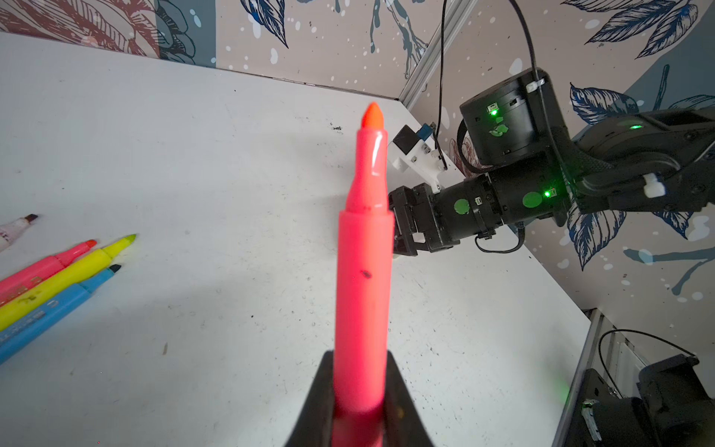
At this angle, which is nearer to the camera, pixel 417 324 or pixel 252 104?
pixel 417 324

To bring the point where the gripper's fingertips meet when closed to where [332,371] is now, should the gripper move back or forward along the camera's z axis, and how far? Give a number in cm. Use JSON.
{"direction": "back", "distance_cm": 3.0}

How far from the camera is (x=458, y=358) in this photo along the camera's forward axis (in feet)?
1.061

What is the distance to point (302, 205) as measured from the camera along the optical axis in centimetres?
35.5

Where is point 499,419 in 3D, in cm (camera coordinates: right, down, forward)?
(16.9, 22.3, 29.7)

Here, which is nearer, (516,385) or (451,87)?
(516,385)

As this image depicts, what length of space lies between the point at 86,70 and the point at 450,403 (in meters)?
0.589

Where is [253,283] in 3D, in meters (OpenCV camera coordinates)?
(-0.107, 0.064, 0.262)

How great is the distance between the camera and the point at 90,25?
367 mm

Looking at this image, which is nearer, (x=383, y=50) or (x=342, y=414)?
(x=342, y=414)

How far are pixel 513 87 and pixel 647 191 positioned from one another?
0.116 meters

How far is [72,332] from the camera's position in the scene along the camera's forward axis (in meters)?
0.183

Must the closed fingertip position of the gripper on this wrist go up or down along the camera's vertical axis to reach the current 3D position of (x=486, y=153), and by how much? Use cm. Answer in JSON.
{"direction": "up", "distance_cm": 10.7}

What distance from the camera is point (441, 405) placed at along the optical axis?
0.277 metres

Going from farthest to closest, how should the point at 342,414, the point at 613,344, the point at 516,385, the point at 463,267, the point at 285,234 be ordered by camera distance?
the point at 613,344, the point at 463,267, the point at 516,385, the point at 285,234, the point at 342,414

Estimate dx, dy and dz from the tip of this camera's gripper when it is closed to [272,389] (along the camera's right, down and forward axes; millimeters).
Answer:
(-71, 87, 123)

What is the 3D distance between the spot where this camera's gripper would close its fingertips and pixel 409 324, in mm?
246

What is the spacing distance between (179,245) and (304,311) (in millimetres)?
140

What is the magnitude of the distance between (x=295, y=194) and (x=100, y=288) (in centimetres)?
21.5

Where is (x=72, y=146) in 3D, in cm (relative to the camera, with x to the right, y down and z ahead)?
(-29.4, -6.8, 26.0)

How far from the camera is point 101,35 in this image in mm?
379

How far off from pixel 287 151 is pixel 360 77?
1.334ft

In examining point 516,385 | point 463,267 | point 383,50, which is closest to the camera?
point 516,385

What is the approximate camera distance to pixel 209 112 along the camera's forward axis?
38.1 cm

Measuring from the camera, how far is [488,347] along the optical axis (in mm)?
356

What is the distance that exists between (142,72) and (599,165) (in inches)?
21.74

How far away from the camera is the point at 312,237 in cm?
33.0
